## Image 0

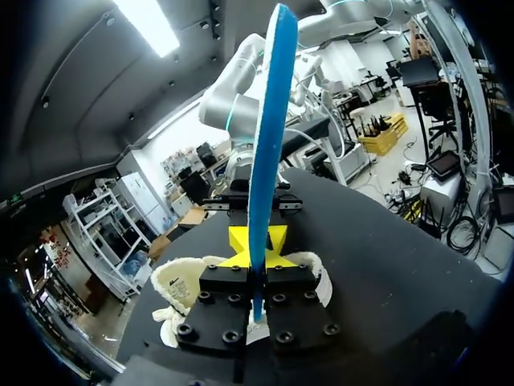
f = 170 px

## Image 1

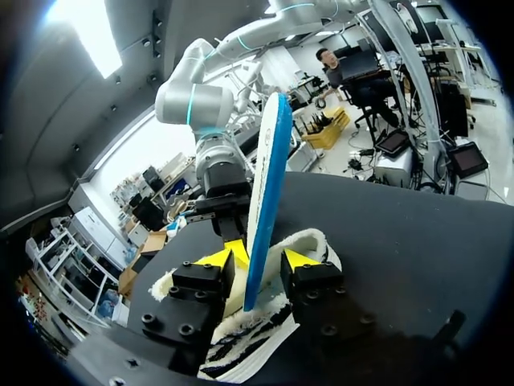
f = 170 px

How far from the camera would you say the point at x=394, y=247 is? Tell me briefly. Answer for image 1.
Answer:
Looks like 13 centimeters.
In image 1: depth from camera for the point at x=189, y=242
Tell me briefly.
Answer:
I'd say 45 centimeters.
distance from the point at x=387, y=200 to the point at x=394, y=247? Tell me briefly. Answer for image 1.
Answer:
Just about 8 centimeters.
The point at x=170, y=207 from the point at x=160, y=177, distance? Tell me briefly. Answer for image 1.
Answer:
Roughly 305 centimeters in a straight line.
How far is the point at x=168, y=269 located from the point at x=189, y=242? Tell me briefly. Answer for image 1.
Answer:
approx 11 centimeters
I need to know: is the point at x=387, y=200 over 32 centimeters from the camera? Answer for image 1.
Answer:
no
